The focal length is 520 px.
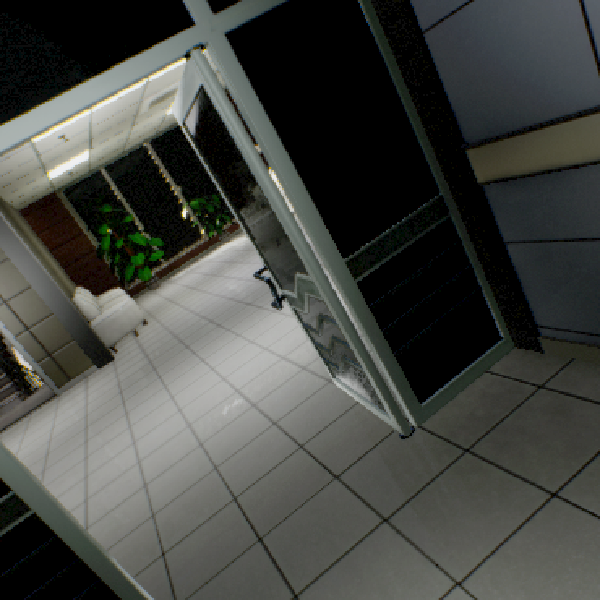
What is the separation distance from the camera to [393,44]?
2427 millimetres

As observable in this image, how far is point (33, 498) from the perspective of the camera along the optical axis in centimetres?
200

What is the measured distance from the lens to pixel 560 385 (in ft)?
7.82

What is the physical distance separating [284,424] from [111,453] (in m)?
2.18

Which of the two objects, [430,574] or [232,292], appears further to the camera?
[232,292]

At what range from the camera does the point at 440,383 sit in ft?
8.96

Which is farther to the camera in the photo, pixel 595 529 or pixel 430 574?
pixel 430 574

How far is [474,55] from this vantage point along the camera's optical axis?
212 cm

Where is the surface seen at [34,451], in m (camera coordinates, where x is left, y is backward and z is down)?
(3.21, -6.19, 1.88)

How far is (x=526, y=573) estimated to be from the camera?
1.62 metres

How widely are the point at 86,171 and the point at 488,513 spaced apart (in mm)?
13897

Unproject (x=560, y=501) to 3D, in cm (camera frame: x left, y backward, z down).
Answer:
(-96, -180, 75)

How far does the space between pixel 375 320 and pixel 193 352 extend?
4.26 metres

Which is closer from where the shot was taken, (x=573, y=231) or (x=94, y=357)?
(x=573, y=231)

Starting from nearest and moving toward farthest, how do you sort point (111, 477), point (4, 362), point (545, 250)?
point (545, 250) → point (111, 477) → point (4, 362)

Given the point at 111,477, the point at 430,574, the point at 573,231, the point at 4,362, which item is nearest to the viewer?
the point at 430,574

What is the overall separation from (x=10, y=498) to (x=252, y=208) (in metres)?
1.73

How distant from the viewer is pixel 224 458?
3.49 metres

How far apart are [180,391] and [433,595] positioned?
156 inches

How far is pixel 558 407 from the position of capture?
225 cm

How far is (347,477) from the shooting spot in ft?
8.48

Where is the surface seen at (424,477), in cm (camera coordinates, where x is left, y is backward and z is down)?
(-57, -229, 83)

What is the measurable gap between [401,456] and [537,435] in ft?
2.17
